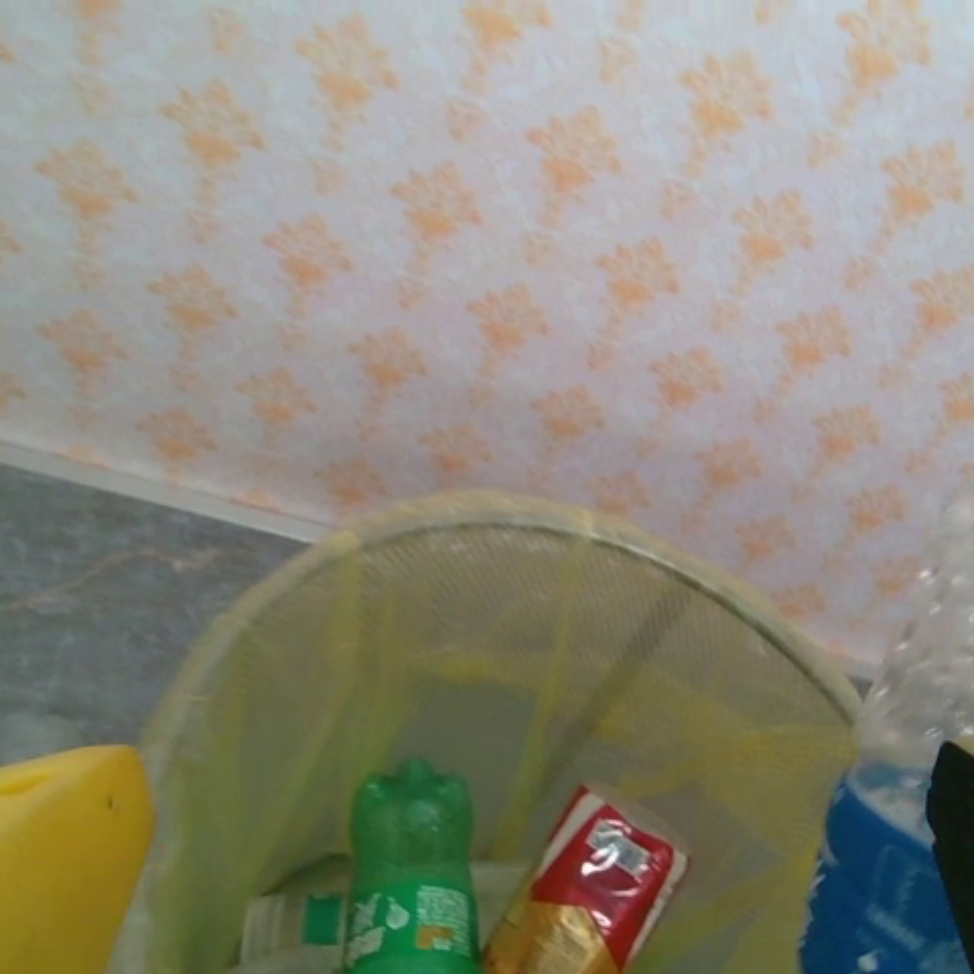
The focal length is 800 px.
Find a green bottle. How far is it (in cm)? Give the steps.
Pixel: (414, 924)
Edge pixels: (354, 866), (467, 866)
Size in pixels = 467 - 354 = 113 px
Real size ~ 5.3 cm
Depth = focal length * real size / size in pixels = 800 * 5.3 / 113 = 37.5 cm
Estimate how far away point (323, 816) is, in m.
0.398
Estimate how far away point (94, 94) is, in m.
0.473
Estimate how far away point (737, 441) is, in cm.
64.1
